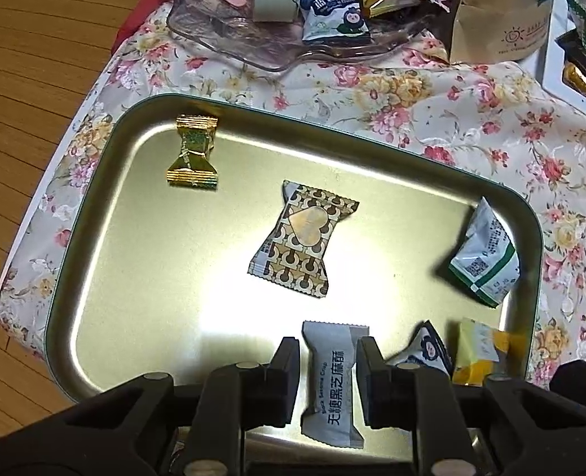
What distance is the gold tray near (62, 298) from the camera at? Don't guess: give "NOT_FOUND" if it isn't shown. 23.6 cm
Point to a yellow snack pack, then give the depth in cm. Don't guess: give "NOT_FOUND" if it isn't shown. (477, 352), 25.1 cm
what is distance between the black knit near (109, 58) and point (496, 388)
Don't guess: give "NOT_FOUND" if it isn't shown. NOT_FOUND
At which pixel can you see the grey sesame bar, and how far away, in cm? Don't guess: give "NOT_FOUND" if it isn't shown. (333, 383), 24.0 cm
